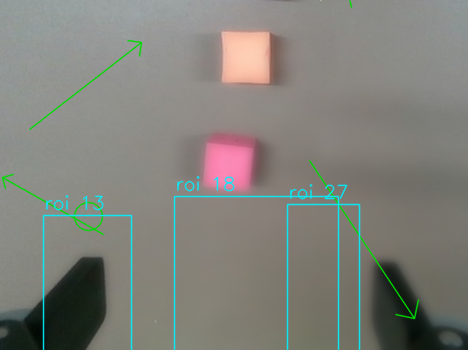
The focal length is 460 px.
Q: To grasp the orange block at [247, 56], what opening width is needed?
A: ~6 centimetres.
